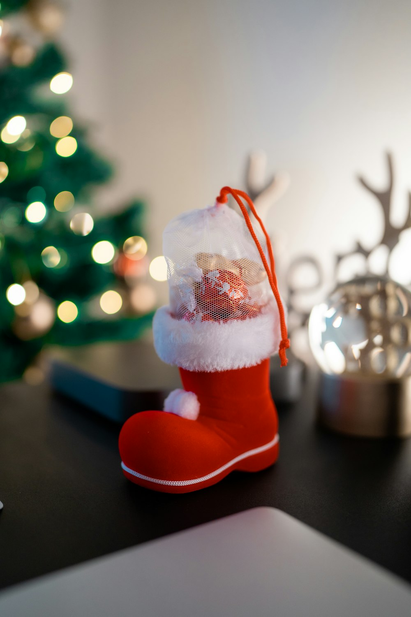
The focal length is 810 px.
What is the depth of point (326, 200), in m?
0.88
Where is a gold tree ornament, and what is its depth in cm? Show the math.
Position in the image: (34, 318)
Endpoints: (17, 335), (51, 300)
Size in the image = sqrt((51 - 17)^2 + (335 - 300)^2) = 49 px
Actual size: about 6.7 cm
Distance = focal length * actual size / size in the image = 810 * 6.7 / 49 = 110.8 cm
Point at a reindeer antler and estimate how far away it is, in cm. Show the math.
Position in the image: (262, 186)
Endpoints: (256, 150), (265, 222)
Size in the image = sqrt((265 - 256)^2 + (222 - 150)^2) = 73 px
Actual size: about 5.7 cm
Distance = focal length * actual size / size in the image = 810 * 5.7 / 73 = 63.2 cm
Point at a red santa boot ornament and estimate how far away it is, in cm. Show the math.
Position in the image: (212, 354)
Endpoints: (193, 490), (237, 191)
Size in the image = sqrt((237 - 193)^2 + (490 - 191)^2) = 302 px
Actual size: about 17.2 cm
Distance = focal length * actual size / size in the image = 810 * 17.2 / 302 = 46.1 cm
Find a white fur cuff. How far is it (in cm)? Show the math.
Position in the image: (215, 340)
Endpoints: (154, 343), (280, 338)
Size in the image = sqrt((280 - 154)^2 + (343 - 338)^2) = 126 px
Actual size: about 7.1 cm
Distance = focal length * actual size / size in the image = 810 * 7.1 / 126 = 45.6 cm
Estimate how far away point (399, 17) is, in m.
0.74
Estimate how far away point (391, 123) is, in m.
0.75
